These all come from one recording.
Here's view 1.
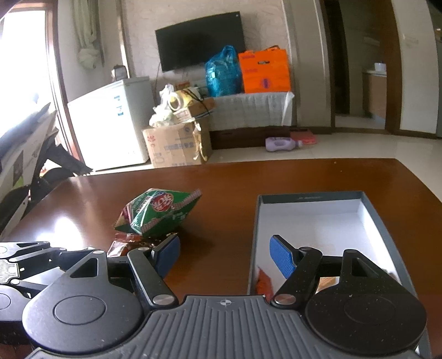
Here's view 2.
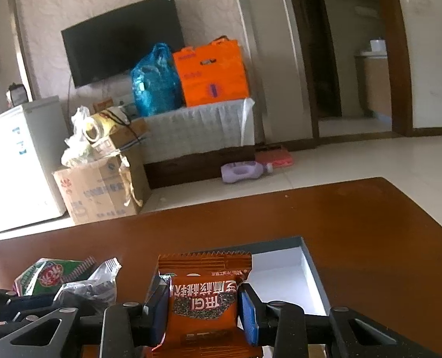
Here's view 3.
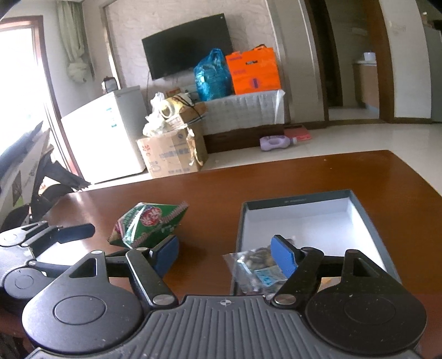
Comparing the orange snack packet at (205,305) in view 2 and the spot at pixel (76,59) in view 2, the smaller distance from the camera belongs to the orange snack packet at (205,305) in view 2.
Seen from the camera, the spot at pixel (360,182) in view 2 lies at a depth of 0.53 m.
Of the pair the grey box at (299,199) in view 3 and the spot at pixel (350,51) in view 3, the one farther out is the spot at pixel (350,51) in view 3.
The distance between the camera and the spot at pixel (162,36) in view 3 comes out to 1.70 m.
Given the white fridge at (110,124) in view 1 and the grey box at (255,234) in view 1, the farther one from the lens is the white fridge.
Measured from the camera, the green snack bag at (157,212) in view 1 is 0.27 m away.
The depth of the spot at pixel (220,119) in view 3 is 1.82 m.
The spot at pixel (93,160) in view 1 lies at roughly 2.03 m from the camera.
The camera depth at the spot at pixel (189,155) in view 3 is 1.60 m.
